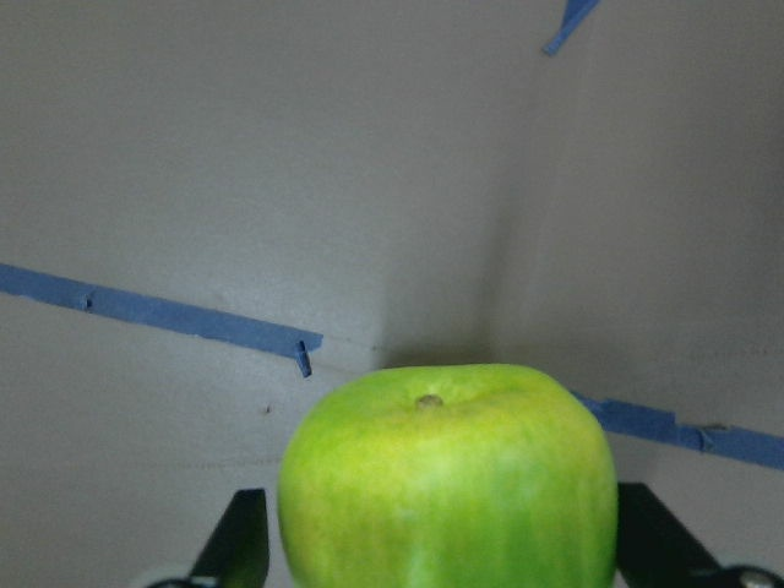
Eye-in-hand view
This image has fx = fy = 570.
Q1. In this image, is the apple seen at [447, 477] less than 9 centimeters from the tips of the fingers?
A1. Yes

